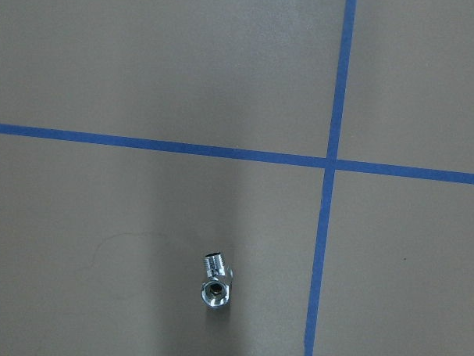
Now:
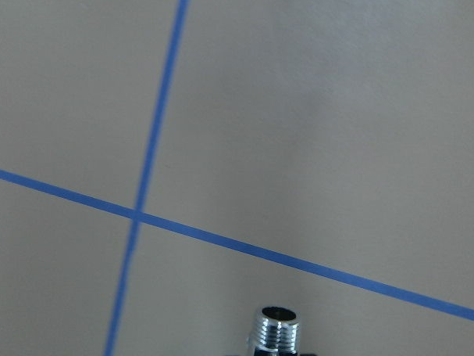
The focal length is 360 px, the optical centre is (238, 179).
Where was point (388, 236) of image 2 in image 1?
[174, 98]
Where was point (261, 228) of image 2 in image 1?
[64, 112]
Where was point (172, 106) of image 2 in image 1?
out of view
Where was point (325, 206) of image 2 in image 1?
[116, 81]
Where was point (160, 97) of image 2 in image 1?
out of view
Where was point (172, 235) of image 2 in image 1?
out of view
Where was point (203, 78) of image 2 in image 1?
out of view
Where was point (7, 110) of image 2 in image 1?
out of view
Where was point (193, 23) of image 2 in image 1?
out of view
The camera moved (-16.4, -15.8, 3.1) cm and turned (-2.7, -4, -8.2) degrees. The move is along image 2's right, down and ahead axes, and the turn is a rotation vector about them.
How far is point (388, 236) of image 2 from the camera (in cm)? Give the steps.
Match in image 1: (174, 98)
Lens distortion: small
Corrected for the turn = (174, 98) rotated by (2.7, 4, 8.2) degrees = (212, 74)
Disparity in x = 212 − 388 = -176 px
Pixels from centre = 212 − 238 = -26 px
Depth = (focal length × move right − pixels from centre × move ahead) / disparity = (360 × (-16.4) − (-26) × 3.1) / (-176) = (-5904 − (-80.6)) / (-176) = -5823.4 / (-176) = 33.1 cm
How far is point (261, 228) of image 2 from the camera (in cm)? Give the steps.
Match in image 1: (64, 112)
Lens distortion: small
Corrected for the turn = (64, 112) rotated by (2.7, 4, 8.2) degrees = (104, 75)
Disparity in x = 104 − 261 = -157 px
Pixels from centre = 104 − 238 = -134 px
Depth = (focal length × move right − pixels from centre × move ahead) / disparity = (360 × (-16.4) − (-134) × 3.1) / (-157) = (-5904 − (-415.4)) / (-157) = -5488.6 / (-157) = 35.0 cm
